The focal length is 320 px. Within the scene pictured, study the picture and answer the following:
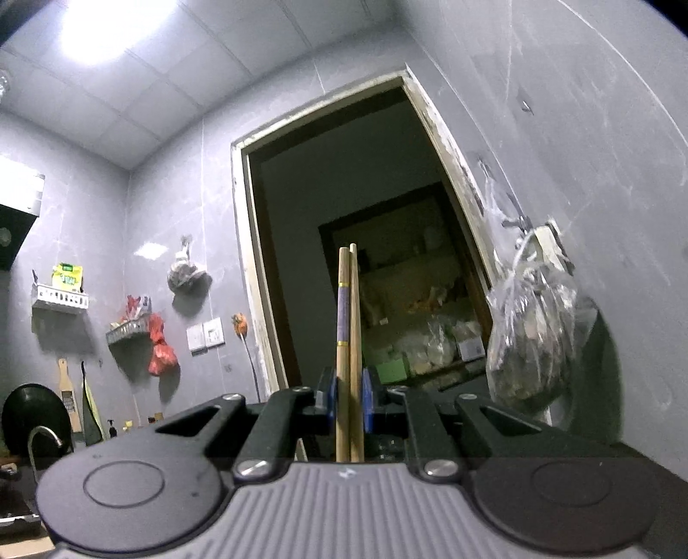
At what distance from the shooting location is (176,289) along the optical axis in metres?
1.050

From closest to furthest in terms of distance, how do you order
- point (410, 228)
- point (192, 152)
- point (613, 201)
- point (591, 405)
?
point (613, 201) < point (591, 405) < point (192, 152) < point (410, 228)

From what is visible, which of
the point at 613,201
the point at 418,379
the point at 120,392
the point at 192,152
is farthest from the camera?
the point at 418,379

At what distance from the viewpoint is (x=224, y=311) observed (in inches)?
40.46

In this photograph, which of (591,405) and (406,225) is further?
(406,225)

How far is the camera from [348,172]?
2.279 metres

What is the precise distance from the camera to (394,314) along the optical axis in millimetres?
2142

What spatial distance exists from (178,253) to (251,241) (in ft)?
1.108

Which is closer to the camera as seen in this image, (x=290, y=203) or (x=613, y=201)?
(x=613, y=201)

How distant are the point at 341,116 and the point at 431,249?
1.214 m

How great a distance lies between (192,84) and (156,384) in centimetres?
132.5

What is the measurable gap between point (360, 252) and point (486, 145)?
1545mm

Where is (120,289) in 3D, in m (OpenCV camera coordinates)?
(-1.101, -0.042, 1.245)

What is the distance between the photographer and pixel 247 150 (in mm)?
1162

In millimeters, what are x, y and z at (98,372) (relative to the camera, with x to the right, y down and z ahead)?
(-1055, 313, 1006)

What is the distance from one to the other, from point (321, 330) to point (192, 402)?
1.226m

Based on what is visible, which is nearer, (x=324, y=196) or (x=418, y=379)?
(x=418, y=379)

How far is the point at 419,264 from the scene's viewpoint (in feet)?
6.992

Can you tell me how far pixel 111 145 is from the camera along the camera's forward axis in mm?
1189

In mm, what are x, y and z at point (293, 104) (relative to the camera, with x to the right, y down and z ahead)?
(-219, -764, 1078)

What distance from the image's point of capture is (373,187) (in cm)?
221.3

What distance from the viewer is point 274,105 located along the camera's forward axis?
1110mm

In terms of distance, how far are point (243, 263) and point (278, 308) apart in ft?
0.649
